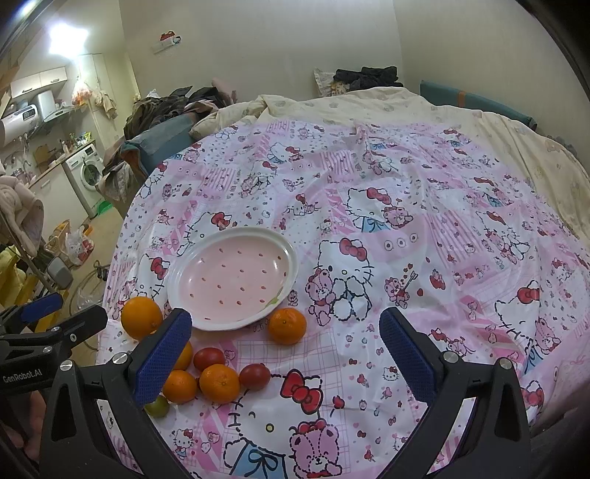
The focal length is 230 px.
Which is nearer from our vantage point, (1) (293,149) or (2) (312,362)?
(2) (312,362)

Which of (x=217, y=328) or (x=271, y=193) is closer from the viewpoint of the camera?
(x=217, y=328)

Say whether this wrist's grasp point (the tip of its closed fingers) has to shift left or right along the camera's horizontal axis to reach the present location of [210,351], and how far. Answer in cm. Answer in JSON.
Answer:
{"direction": "left", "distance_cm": 8.8}

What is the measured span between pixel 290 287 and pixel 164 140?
24.00 inches

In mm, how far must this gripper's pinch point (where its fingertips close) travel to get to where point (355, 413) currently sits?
137

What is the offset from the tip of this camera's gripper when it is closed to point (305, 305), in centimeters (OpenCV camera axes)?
(2.3, 3.8, 14.6)

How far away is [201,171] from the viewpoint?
56.9 centimetres

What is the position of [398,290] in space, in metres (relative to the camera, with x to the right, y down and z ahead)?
(0.148, 0.060, 0.270)

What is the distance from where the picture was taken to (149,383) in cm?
6.3

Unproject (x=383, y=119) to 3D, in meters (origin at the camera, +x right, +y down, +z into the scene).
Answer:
(0.435, -0.561, 0.840)

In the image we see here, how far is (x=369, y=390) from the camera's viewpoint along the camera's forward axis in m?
0.17

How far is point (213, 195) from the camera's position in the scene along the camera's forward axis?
51.3cm

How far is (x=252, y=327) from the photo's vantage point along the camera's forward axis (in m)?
0.27

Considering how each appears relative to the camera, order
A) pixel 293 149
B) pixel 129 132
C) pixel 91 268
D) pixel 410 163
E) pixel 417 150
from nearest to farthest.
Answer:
pixel 410 163, pixel 417 150, pixel 293 149, pixel 129 132, pixel 91 268

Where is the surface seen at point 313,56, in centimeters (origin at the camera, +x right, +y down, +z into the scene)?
(19.1, -133.2, 118.2)

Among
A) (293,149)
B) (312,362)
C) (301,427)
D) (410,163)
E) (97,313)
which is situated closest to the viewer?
(97,313)

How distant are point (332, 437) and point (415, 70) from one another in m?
1.85

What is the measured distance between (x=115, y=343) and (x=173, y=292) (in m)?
0.13

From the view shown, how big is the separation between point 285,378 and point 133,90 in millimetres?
4070

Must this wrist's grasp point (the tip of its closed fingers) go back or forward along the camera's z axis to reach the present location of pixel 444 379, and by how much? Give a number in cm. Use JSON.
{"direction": "back", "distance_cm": 7.7}

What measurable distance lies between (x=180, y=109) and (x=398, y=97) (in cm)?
111.0

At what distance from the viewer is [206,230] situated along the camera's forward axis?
1.384 feet

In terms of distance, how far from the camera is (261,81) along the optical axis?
127.4cm

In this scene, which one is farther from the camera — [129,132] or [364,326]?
[129,132]

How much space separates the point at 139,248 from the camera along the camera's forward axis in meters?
0.40

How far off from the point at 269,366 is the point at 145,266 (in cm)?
27.3

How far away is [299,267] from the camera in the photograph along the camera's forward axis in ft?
1.08
